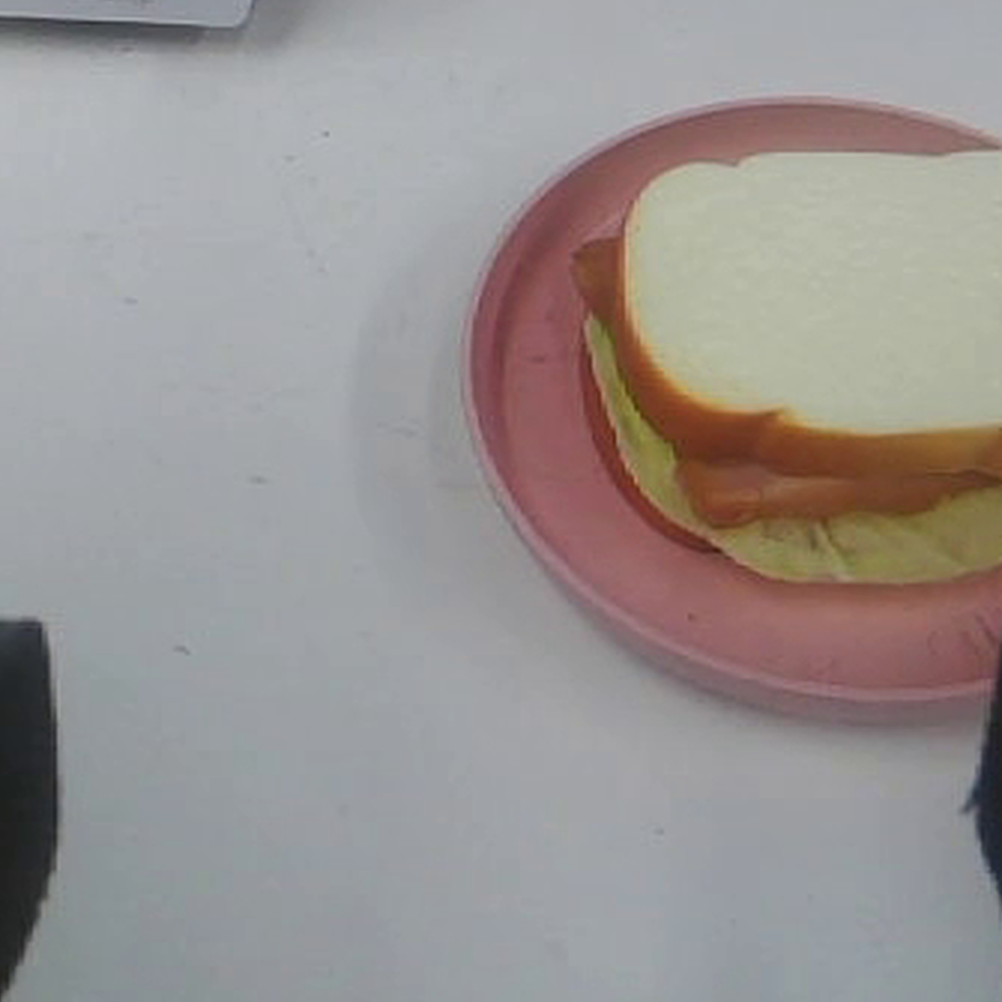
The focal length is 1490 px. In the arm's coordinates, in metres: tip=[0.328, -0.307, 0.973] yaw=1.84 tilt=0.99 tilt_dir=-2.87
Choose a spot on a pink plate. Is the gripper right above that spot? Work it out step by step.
Pink plate: at (797, 647)
Going straight down, the gripper lands: below the picture
Gap right in the picture: about 0.077 m
Gap up in the picture: about 0.115 m
Picture right, in the arm's axes = (cos(yaw), sin(yaw)) = (cos(1.84), sin(1.84)) = (-0.266, 0.964)
Picture up, in the arm's axes = (-sin(yaw), cos(yaw)) = (-0.964, -0.266)
Move = gap right * picture right + gap up * picture up = 0.077 * (-0.266, 0.964) + 0.115 * (-0.964, -0.266) = (-0.131, 0.044) m
New position = tip + move = (0.328, -0.307) + (-0.131, 0.044) = (0.197, -0.263) m
Length of the move = sqrt((-0.131)^2 + 0.044^2) = 0.138 m
Lined up (within 0.02 m)? 0.138 >= 0.02, so no
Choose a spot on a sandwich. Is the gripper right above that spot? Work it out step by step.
Sandwich: at (862, 363)
Going straight down, the gripper lands: below the picture
Gap right in the picture: about 0.094 m
Gap up in the picture: about 0.174 m
Picture right, in the arm's axes = (cos(yaw), sin(yaw)) = (cos(1.84), sin(1.84)) = (-0.266, 0.964)
Picture up, in the arm's axes = (-sin(yaw), cos(yaw)) = (-0.964, -0.266)
Move = gap right * picture right + gap up * picture up = 0.094 * (-0.266, 0.964) + 0.174 * (-0.964, -0.266) = (-0.193, 0.044) m
New position = tip + move = (0.328, -0.307) + (-0.193, 0.044) = (0.135, -0.263) m
Length of the move = sqrt((-0.193)^2 + 0.044^2) = 0.198 m
Lined up (within 0.02 m)? 0.198 >= 0.02, so no
